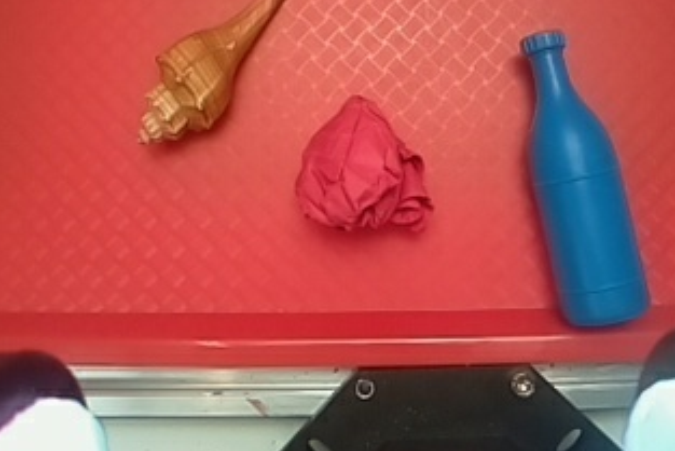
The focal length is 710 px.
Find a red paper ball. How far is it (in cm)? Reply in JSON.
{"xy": [365, 167], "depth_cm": 27.3}
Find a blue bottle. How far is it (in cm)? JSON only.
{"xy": [581, 188], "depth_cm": 26.5}
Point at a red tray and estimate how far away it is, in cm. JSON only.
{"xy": [337, 313], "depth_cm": 29.1}
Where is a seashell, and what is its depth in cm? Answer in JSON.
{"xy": [210, 65], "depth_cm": 28.7}
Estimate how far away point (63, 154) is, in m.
0.305
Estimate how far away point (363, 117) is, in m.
0.281
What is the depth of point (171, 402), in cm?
29.7
